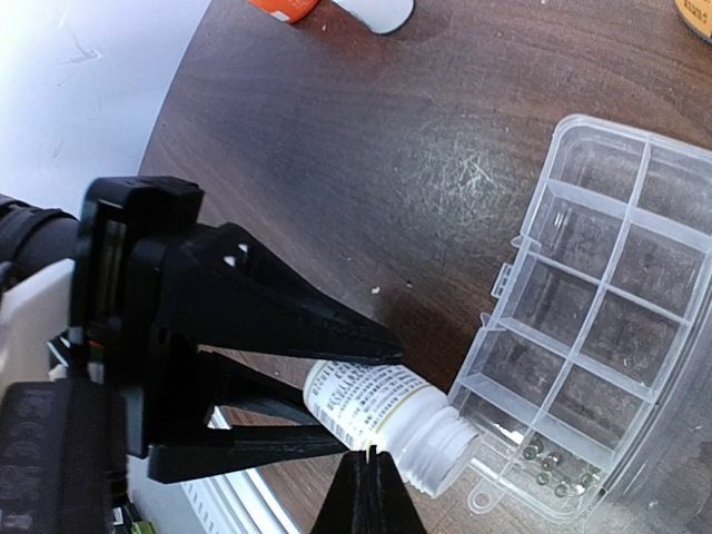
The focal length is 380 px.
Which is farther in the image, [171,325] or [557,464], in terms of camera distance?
[557,464]

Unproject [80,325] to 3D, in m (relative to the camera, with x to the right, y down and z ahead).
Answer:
(-0.077, 0.017, 0.082)

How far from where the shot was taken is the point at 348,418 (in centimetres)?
10.8

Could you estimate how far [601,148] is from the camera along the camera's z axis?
0.114 meters

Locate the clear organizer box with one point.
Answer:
(602, 322)

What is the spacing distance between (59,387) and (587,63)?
0.192m

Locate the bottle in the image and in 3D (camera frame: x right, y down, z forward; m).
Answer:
(366,402), at (0.001, 0.041, 0.107)

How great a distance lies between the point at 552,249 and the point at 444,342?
0.187 feet

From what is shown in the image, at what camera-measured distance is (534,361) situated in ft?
0.408

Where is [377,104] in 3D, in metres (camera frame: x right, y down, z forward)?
(0.009, -0.087, 0.192)

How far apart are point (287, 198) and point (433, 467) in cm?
18.2

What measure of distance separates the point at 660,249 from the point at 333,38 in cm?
23.1

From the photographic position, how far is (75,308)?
81 millimetres

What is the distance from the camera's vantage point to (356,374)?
0.378 feet

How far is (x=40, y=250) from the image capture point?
0.090 metres

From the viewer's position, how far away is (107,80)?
1.462ft

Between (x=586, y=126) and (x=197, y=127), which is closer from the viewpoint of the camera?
(x=586, y=126)

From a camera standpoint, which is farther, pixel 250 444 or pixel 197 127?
pixel 197 127

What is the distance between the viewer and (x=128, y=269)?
0.081 m
